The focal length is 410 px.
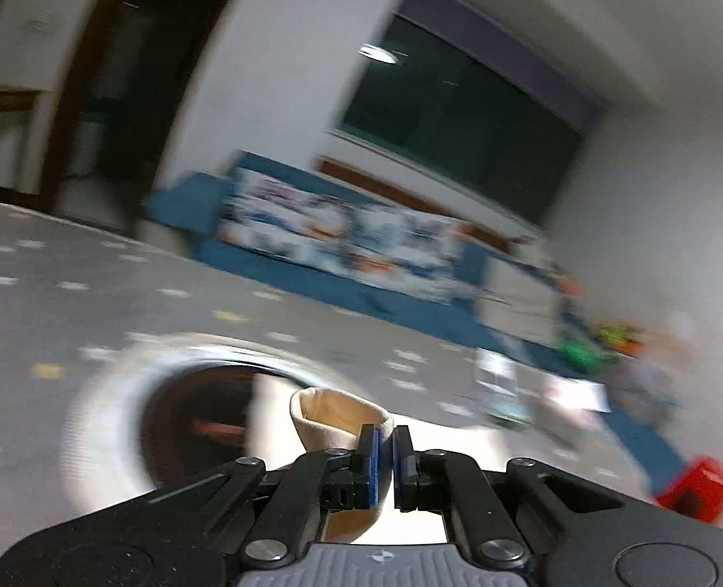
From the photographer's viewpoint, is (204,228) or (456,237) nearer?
(204,228)

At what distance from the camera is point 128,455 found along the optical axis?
251mm

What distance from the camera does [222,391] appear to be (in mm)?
369

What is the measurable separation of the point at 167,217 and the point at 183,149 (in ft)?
2.964

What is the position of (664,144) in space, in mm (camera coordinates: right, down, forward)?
(2178, -1176, 2209)

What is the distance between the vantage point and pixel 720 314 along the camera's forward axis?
1.591 metres

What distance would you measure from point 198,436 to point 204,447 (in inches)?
0.50

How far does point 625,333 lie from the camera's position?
7.017ft

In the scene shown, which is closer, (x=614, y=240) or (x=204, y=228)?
(x=204, y=228)

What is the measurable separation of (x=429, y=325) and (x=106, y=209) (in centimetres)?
224.7

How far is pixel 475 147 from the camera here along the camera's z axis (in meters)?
2.932

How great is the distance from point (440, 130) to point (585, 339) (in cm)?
181.3

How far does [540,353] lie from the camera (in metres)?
2.098

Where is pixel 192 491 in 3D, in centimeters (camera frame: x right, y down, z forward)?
(-3.8, 4.3, 7.6)

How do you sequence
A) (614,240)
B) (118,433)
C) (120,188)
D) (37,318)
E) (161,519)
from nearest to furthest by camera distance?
1. (161,519)
2. (118,433)
3. (37,318)
4. (614,240)
5. (120,188)

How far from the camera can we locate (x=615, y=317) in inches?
91.47

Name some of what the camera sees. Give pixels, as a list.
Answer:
- cream garment [336, 418]

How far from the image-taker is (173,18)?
9.066 feet
